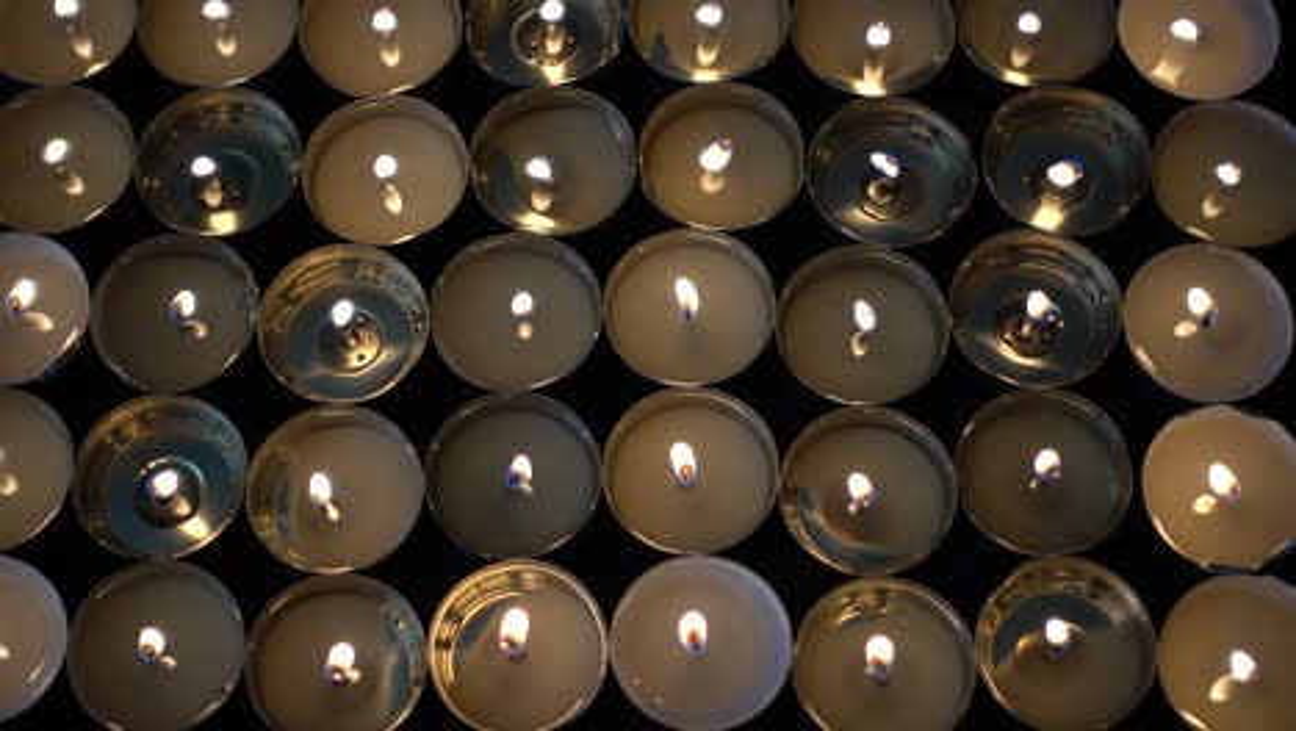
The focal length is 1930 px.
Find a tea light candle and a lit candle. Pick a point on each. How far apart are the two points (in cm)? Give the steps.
Tea light candle: at (868, 491), depth ≈ 41.6 cm
Lit candle: at (333, 491), depth ≈ 41.5 cm
Difference across the image ≈ 11.5 cm
Depth difference = 41.6 − 41.5 = 0.1 cm
Total distance = √(difference across the image² + depth difference²) = √(11.5² + 0.1²) = 11.5 cm
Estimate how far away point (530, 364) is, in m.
0.423
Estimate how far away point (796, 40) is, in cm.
45.1
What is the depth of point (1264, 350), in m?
0.423
